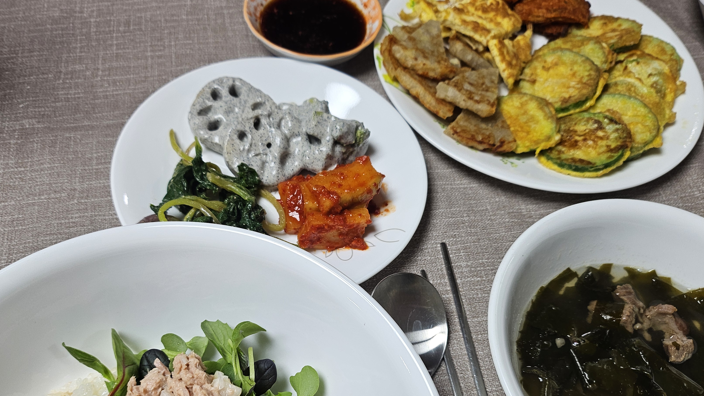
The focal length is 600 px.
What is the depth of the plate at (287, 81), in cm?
33.9
